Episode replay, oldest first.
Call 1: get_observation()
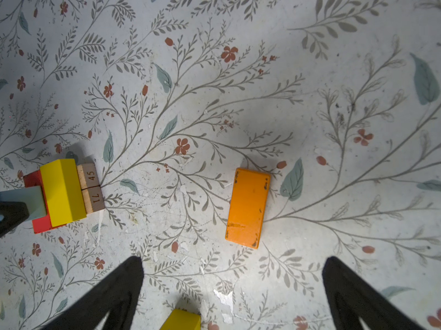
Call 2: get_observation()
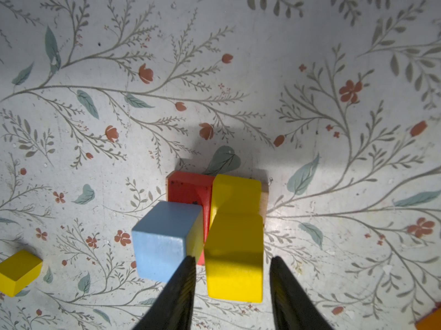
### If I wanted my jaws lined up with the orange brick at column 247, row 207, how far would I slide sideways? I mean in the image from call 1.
13 millimetres to the right

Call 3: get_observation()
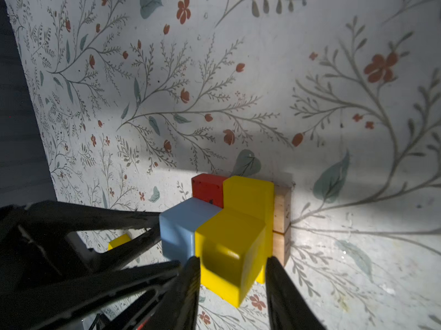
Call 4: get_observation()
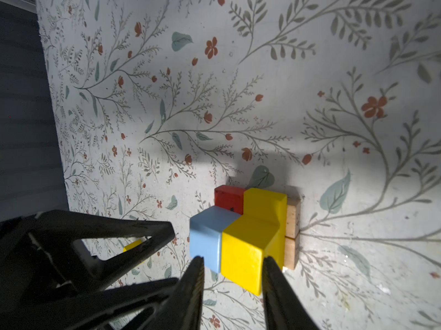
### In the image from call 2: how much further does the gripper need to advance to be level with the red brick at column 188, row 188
Approx. 36 millimetres

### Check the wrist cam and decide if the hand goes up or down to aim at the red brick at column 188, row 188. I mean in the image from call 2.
Up

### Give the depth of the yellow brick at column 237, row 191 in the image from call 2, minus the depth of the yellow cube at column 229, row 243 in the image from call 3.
24 millimetres

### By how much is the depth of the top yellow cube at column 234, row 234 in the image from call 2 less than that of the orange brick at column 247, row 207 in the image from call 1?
51 millimetres

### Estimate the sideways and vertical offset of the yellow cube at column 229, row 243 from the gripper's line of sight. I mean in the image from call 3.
1 millimetre to the left, 14 millimetres up

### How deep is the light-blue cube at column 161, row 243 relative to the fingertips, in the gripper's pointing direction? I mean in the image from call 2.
Approx. 5 millimetres

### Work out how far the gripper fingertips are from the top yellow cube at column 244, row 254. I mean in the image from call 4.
Approx. 20 millimetres

